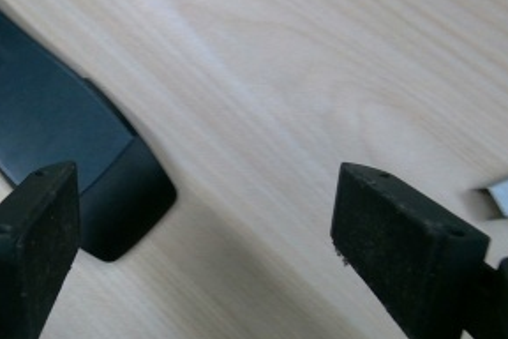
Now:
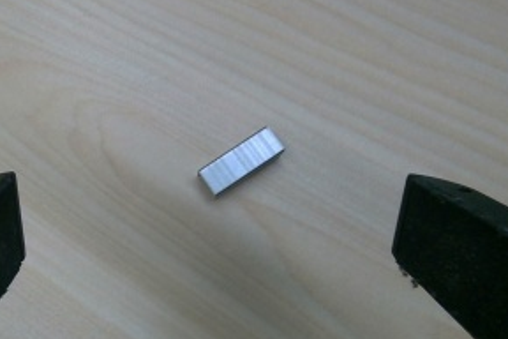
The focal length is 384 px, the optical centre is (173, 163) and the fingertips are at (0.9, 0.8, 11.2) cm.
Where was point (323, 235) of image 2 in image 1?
out of view
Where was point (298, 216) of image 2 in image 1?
out of view
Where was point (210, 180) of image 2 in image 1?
[502, 200]
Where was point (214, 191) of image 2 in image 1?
[505, 212]
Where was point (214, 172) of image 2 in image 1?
out of view
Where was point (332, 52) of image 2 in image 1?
out of view
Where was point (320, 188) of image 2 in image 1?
out of view
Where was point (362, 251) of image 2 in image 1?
out of view
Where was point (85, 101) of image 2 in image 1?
[344, 82]
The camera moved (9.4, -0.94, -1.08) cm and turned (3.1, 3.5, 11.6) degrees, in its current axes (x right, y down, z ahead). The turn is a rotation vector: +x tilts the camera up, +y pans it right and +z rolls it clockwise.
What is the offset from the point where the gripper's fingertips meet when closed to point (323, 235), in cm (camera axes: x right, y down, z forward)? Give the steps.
Match in image 1: out of view, so can't triangulate
Depth by eye ≈ 15.3 cm
Right of the camera = (x - centre x) · depth / focal length = (323 - 173) · 15.3 / 384 = 6.0 cm
Down from the camera = (y - centre y) · depth / focal length = (235 - 163) · 15.3 / 384 = 2.9 cm
From the fingertips = (right, down, depth) - fingertips = (6.0, 2.9, 15.3) - (0.9, 0.8, 11.2) = (5.1, 2.1, 4.1) cm
Between the fingers? no
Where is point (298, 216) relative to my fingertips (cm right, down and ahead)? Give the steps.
Match in image 1: out of view, so can't triangulate
Depth by eye ≈ 15.5 cm
Right of the camera = (x - centre x) · depth / focal length = (298 - 173) · 15.5 / 384 = 5.0 cm
Down from the camera = (y - centre y) · depth / focal length = (216 - 163) · 15.5 / 384 = 2.1 cm
From the fingertips = (right, down, depth) - fingertips = (5.0, 2.1, 15.5) - (0.9, 0.8, 11.2) = (4.1, 1.3, 4.3) cm
Between the fingers? no
